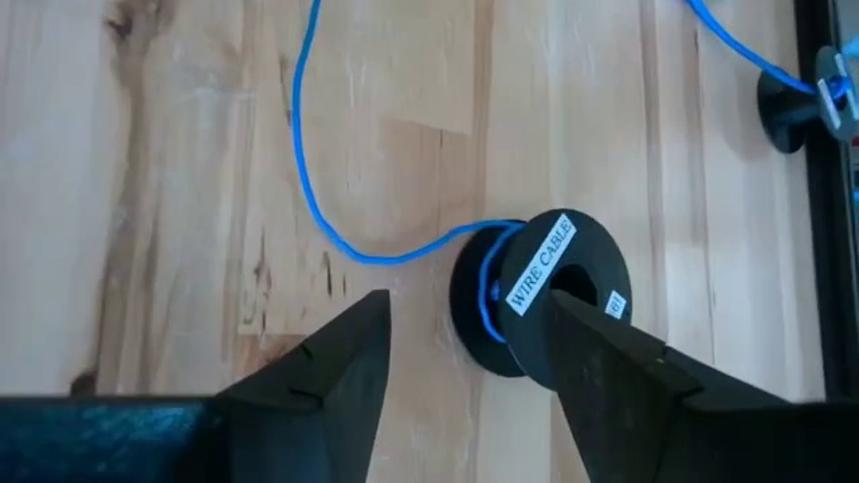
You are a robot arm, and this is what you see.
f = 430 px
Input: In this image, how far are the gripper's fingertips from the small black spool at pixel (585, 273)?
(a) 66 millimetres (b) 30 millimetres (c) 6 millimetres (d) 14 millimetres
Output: a
